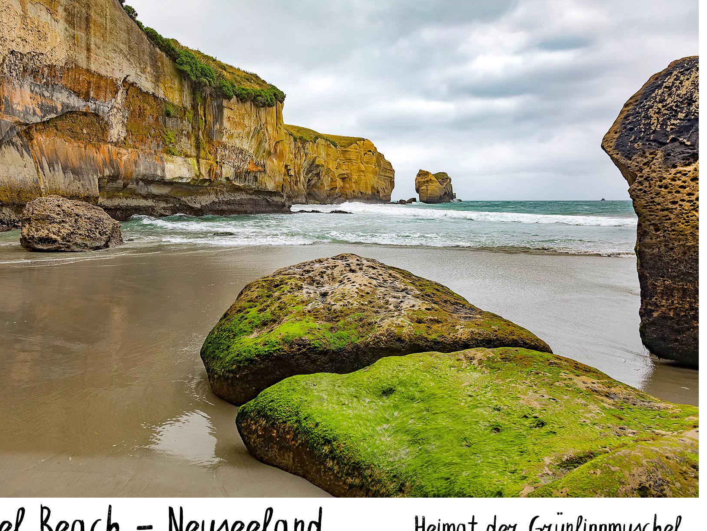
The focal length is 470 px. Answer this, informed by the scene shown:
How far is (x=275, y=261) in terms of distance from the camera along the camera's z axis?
25.0ft

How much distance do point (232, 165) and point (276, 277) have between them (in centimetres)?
2353

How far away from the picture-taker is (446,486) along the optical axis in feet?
5.12

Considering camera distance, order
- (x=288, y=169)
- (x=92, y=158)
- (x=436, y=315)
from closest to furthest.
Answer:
(x=436, y=315) < (x=92, y=158) < (x=288, y=169)

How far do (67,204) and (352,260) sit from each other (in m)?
8.05

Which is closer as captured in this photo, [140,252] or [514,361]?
[514,361]

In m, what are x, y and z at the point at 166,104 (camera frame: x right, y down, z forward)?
(-8.06, -6.94, 19.80)

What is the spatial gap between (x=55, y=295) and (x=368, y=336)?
3.85m

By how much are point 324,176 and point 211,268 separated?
4052cm

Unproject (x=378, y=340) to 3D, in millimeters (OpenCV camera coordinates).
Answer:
(130, 403, 2495)

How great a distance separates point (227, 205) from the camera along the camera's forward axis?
25.9 m

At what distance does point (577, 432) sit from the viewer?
1691 millimetres

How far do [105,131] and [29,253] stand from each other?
31.7 feet

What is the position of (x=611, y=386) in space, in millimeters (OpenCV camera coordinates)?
(1072, 507, 2010)

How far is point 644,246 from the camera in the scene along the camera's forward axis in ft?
11.0

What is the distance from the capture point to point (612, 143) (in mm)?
3442

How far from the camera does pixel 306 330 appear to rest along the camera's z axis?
8.31 ft

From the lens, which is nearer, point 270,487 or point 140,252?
point 270,487

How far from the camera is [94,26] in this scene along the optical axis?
14.9m

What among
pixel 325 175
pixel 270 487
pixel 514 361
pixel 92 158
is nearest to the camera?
pixel 270 487

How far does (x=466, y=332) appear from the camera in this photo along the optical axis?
2536 millimetres

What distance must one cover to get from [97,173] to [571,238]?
50.2 feet

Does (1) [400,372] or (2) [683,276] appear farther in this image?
(2) [683,276]
